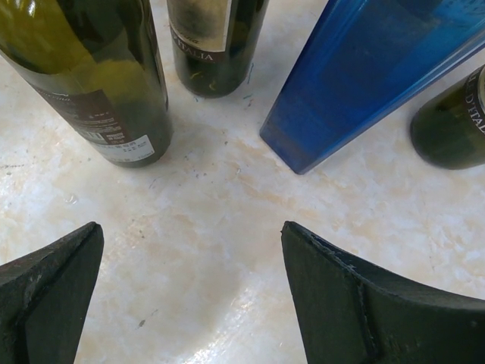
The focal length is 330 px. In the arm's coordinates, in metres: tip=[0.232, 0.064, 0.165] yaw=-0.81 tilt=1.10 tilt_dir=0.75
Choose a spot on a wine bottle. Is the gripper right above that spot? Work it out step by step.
Wine bottle: pixel (467, 123)
Going straight down, the gripper lands at: (190, 246)
Error right in the image ≈ 0.216 m
Error up in the image ≈ 0.090 m
Image right, in the arm's axes = (cos(yaw), sin(yaw)) = (cos(-0.81), sin(-0.81)) = (0.689, -0.724)
Image up, in the arm's axes = (-sin(yaw), cos(yaw)) = (0.724, 0.689)
Move = error right × image right + error up × image up = 0.216 × (0.689, -0.724) + 0.090 × (0.724, 0.689) = (0.214, -0.094) m
New position = tip + move = (0.232, 0.064) + (0.214, -0.094) = (0.446, -0.030) m
Length of the move = √(0.214² + (-0.094)²) = 0.234 m
Lined up (within 0.02 m)? 0.234 ≥ 0.02, so no
